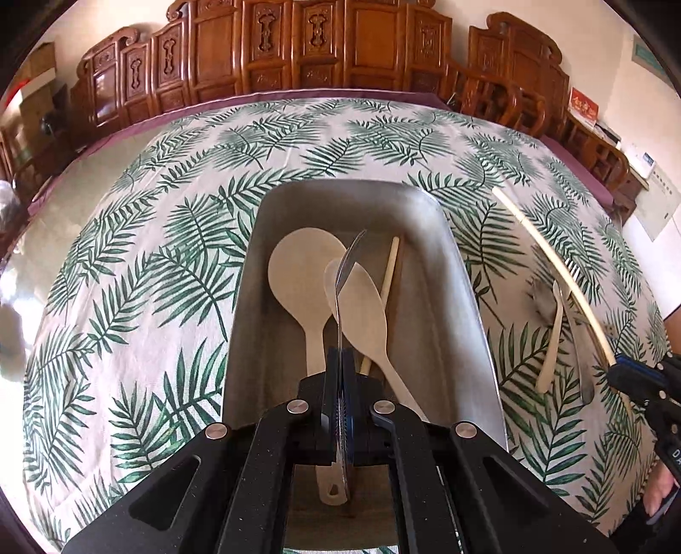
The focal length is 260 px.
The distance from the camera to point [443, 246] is 15.8 cm.
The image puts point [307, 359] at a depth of 14.9 cm.
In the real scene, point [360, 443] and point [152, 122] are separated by 134.6 cm, point to point.
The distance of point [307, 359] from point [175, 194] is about 25.2 cm.
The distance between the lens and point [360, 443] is 6.7 cm.
